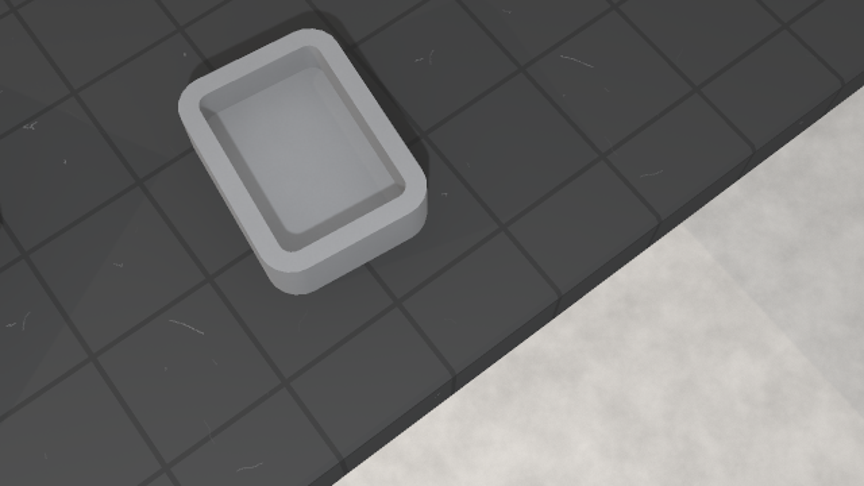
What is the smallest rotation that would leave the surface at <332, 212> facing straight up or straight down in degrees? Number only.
0

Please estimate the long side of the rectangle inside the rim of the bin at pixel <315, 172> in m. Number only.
0.07

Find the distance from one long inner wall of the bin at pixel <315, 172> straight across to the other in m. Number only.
0.05

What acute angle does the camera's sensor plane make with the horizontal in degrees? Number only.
23

